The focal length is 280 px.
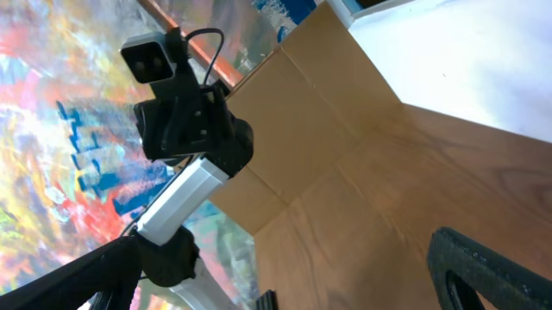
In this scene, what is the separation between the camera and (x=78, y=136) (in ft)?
3.321

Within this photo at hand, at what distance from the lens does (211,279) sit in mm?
539

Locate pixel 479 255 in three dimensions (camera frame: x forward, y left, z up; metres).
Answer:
(0.072, -0.054, -0.027)

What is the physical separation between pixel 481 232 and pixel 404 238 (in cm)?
15.9

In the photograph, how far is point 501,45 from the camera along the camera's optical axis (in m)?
0.475

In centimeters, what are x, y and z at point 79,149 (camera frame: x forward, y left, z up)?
(102.8, 71.7, 1.6)

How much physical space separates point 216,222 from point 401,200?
75.2 cm

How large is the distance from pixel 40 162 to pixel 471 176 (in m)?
1.375

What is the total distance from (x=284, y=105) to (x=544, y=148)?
714mm

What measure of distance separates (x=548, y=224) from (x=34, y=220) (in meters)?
1.560

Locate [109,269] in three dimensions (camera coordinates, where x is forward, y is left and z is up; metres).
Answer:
(0.077, 0.046, -0.032)

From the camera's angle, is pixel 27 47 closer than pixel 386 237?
No

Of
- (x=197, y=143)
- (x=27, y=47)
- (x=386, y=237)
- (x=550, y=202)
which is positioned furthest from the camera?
(x=27, y=47)

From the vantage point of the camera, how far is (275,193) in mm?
1151

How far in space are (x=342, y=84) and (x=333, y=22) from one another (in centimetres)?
21.5

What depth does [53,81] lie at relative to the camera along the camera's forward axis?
3.088ft

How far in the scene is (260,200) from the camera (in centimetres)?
115.5

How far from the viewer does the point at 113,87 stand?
96.9 centimetres

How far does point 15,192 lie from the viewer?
1.057 m

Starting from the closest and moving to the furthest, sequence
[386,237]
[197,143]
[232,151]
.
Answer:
[197,143] < [232,151] < [386,237]

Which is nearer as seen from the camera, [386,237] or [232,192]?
[386,237]

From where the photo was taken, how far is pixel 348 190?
3.061 feet

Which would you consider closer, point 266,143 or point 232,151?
point 232,151
